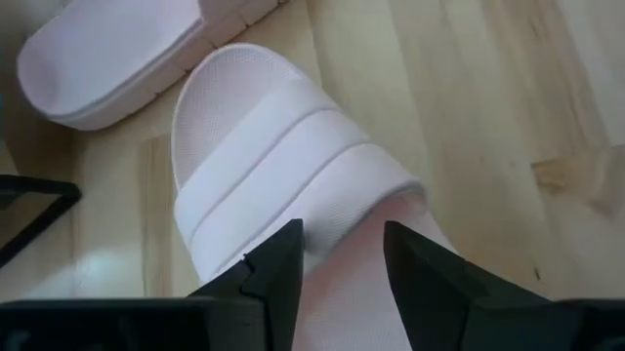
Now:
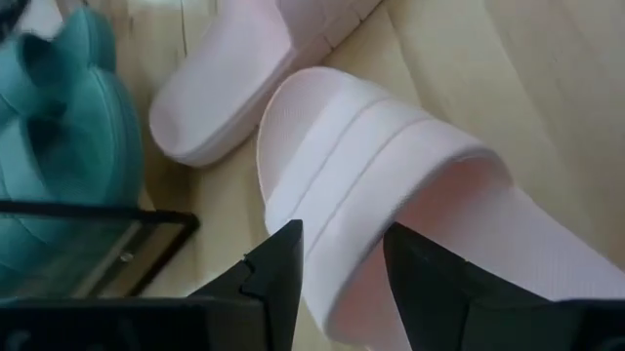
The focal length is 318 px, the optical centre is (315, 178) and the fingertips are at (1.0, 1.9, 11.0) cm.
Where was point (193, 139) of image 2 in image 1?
[77, 100]
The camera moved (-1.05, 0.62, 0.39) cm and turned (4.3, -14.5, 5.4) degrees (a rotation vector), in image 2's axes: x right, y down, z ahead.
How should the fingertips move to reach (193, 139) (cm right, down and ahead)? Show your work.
Match in image 1: (77, 100)
Lens distortion: small, but the point shifts too little to triangulate reliably
Estimated depth ≈ 21.9 cm
Right of the camera = (x − centre x) × depth ÷ focal length = (193 − 315) × 21.9 ÷ 318 = -8.4 cm
Down from the camera = (y − centre y) × depth ÷ focal length = (139 − 178) × 21.9 ÷ 318 = -2.7 cm
From the fingertips = (right, down, depth) − fingertips = (-8.4, -2.7, 21.9) − (1.0, 1.9, 11.0) = (-9.4, -4.6, 10.9) cm
Between the fingers? no
